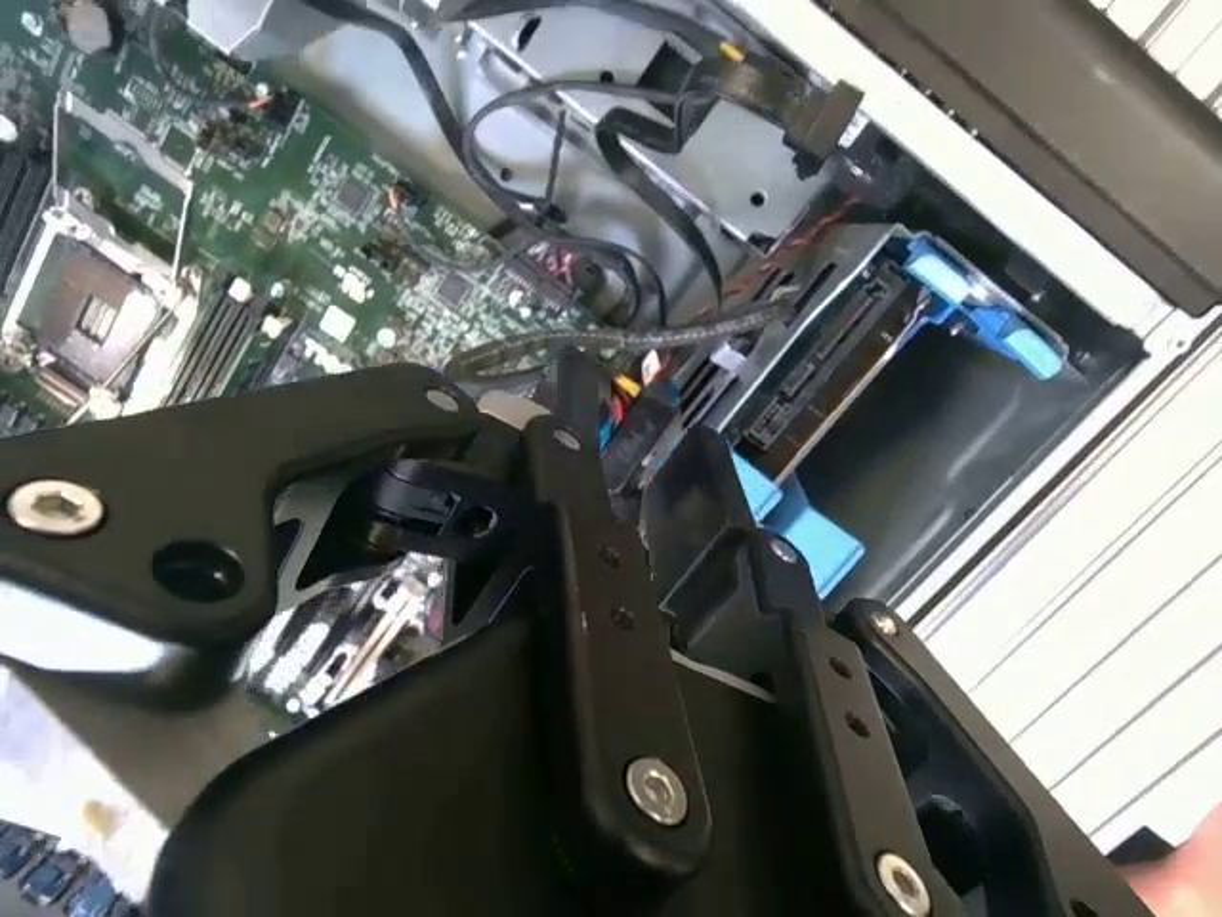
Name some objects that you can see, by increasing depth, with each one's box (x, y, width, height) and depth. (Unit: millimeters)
black cable: [407, 227, 116, 46]; 336 mm
green motherboard: [0, 0, 588, 432]; 341 mm

